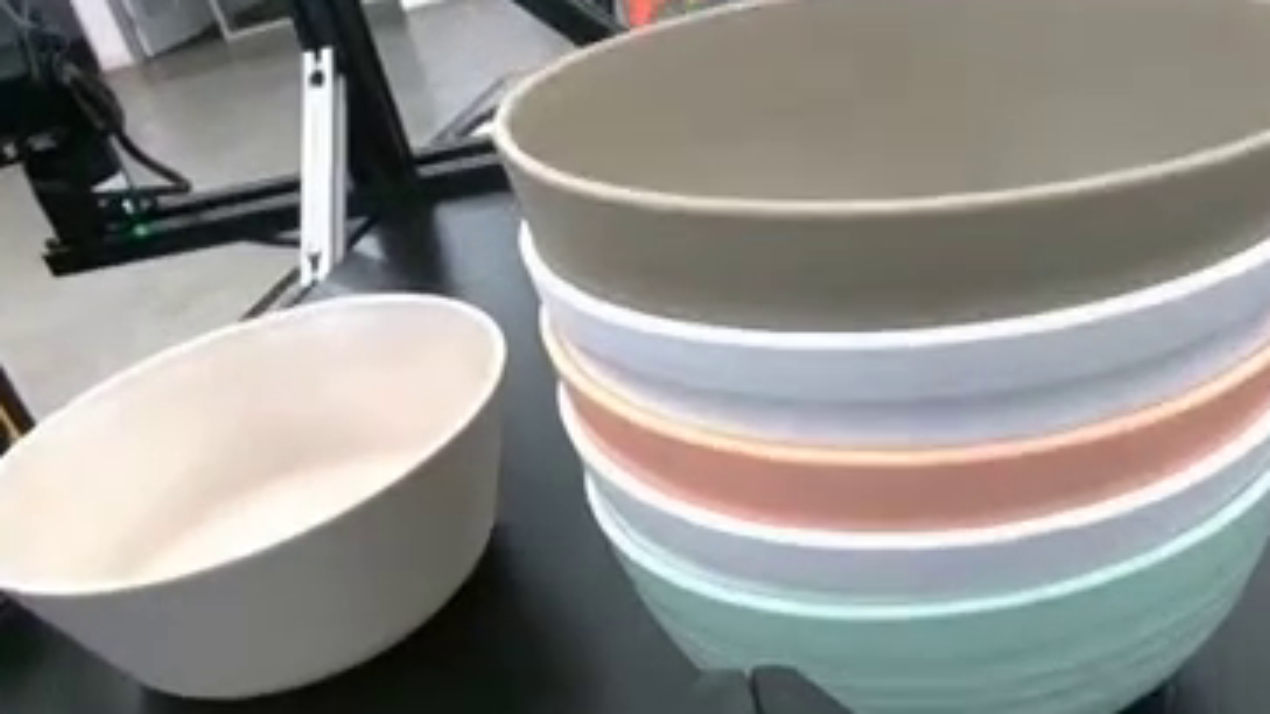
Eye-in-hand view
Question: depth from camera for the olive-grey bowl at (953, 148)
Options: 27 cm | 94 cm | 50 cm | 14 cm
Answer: 27 cm

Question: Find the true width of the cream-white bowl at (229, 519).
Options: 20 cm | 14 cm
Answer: 14 cm

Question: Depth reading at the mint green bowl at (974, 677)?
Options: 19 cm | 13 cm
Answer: 19 cm

